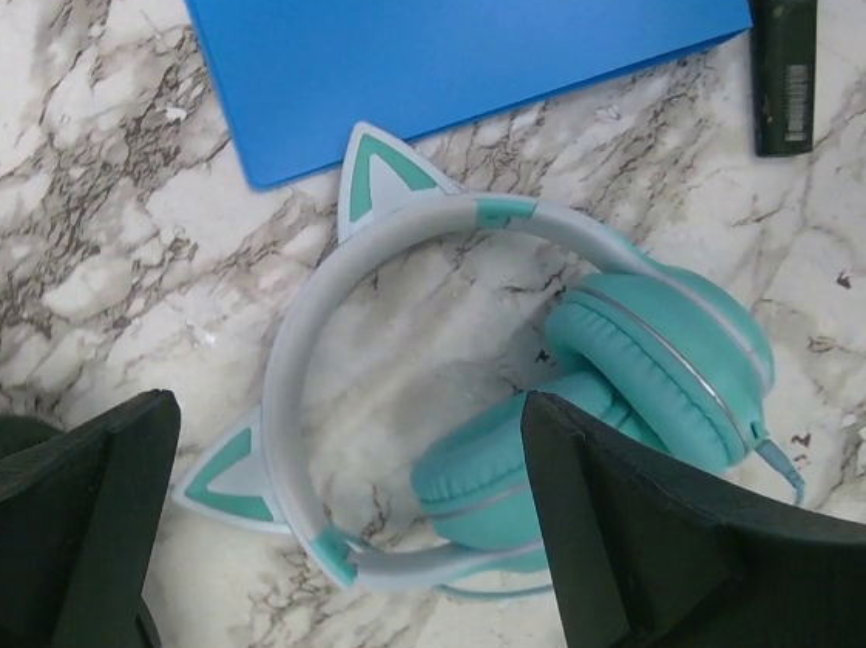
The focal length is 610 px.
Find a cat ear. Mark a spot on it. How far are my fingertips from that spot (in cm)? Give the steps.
Where the fingertips would meet: at (349, 408), depth ~ 14.9 cm
Cat ear: at (383, 176), depth ~ 24.6 cm
Forward = object depth - fingertip depth = 24.6 - 14.9 = 9.7 cm
Right of the fingertips ~ 0.9 cm
Down from the fingertips ~ -8.2 cm
Straight-line distance = sqrt(forward**2 + right**2 + down**2) = sqrt(9.7**2 + 0.9**2 + (-8.2)**2) = 12.7 cm
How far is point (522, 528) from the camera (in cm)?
21.0
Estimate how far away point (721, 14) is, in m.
0.256
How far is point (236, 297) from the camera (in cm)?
26.7
